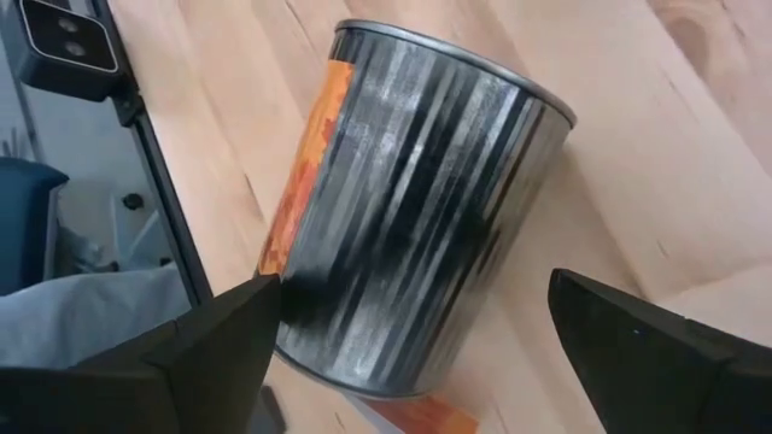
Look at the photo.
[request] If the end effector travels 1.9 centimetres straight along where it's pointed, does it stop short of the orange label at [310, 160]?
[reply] no
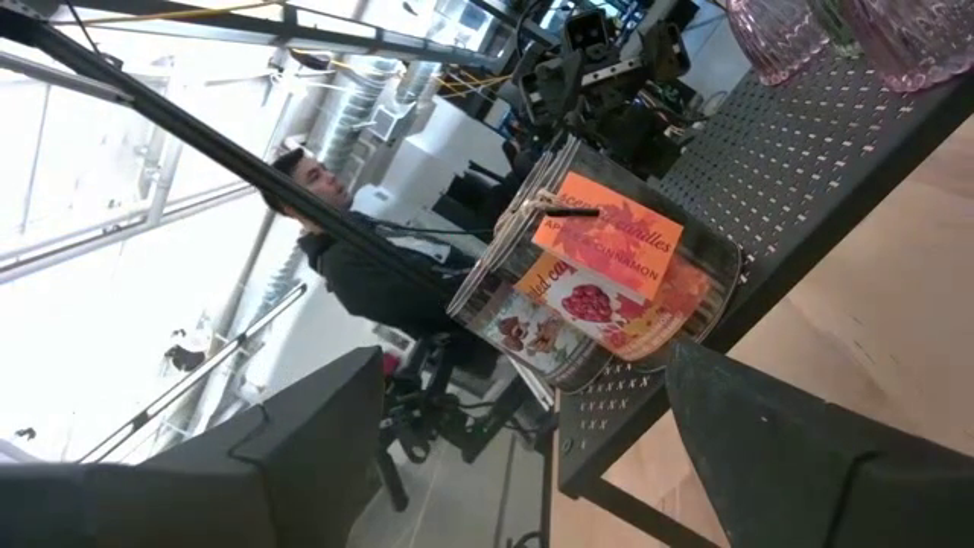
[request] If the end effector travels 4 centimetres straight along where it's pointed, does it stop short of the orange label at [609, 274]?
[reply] yes
